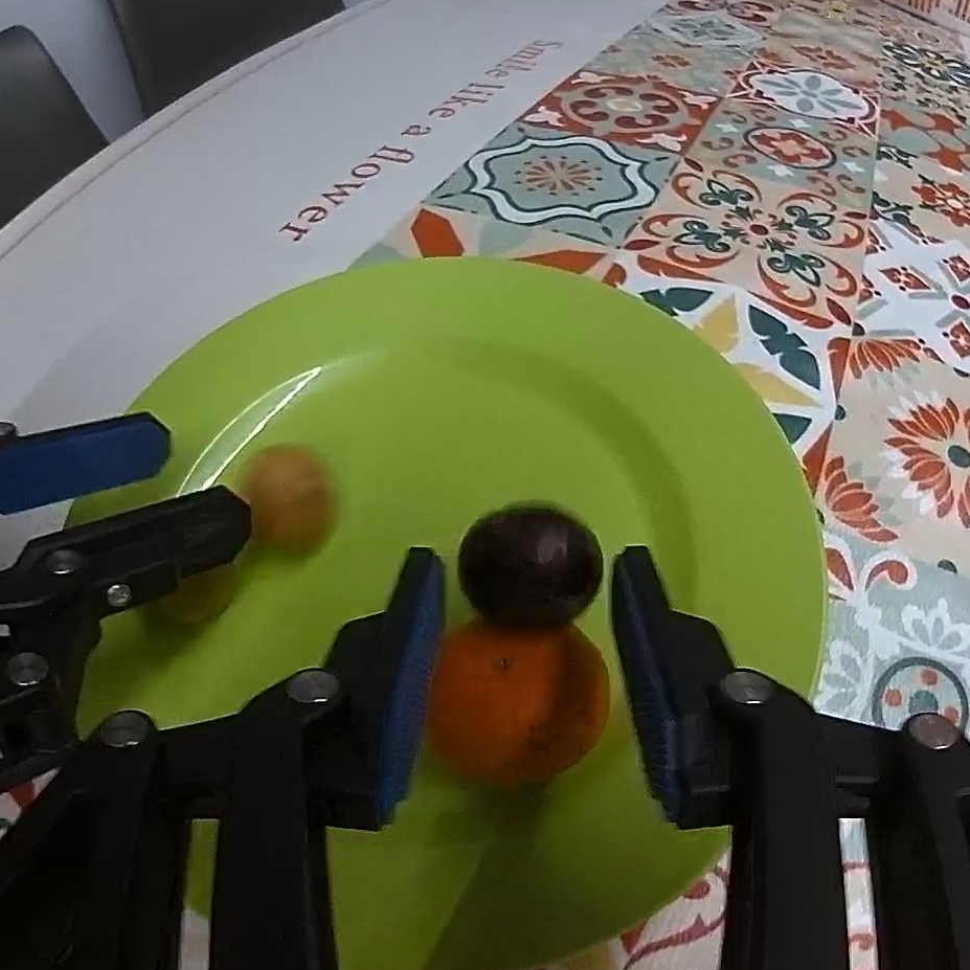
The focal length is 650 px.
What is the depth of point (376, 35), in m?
0.480
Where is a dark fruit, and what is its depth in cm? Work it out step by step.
Position in the image: (532, 565)
Edges: (458, 566), (602, 566)
Apparent size = 602 - 458 = 144 px
Real size ≈ 2.7 cm
Distance from the camera = focal length * real size / apparent size = 650 * 2.7 / 144 = 12.2 cm
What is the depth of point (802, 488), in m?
0.161
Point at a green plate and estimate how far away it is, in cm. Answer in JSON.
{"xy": [451, 390], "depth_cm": 20.8}
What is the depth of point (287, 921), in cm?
4.1
